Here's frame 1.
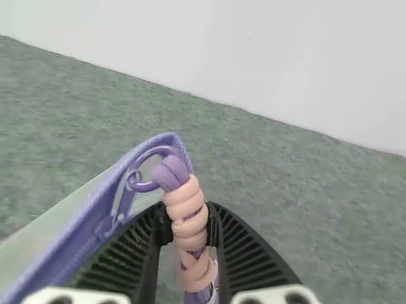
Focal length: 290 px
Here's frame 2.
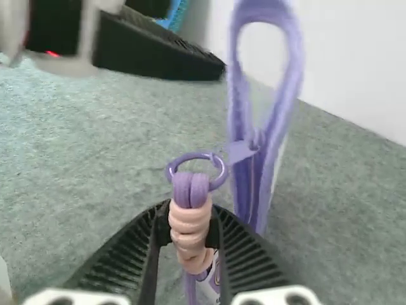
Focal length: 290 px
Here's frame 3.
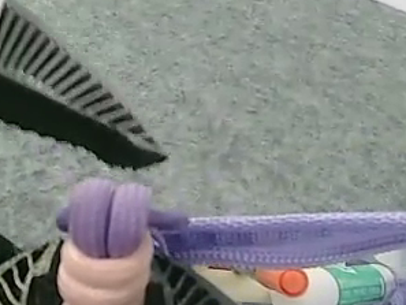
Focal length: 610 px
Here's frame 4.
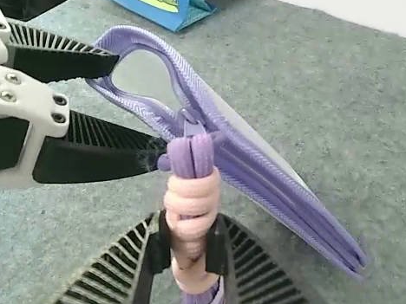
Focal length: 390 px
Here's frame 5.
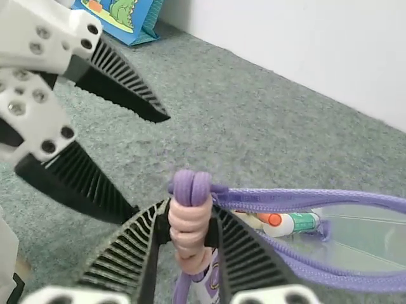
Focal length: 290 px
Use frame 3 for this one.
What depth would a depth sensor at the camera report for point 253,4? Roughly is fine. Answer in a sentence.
From the lens, point 253,4 is about 520 mm away.

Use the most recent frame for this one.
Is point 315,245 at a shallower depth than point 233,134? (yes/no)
Yes

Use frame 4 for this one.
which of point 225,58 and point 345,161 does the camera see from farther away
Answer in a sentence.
Measured from the camera, the farther of point 225,58 and point 345,161 is point 225,58.

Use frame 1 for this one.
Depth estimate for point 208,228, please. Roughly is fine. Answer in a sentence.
Point 208,228 appears at a camera distance of 109 mm.

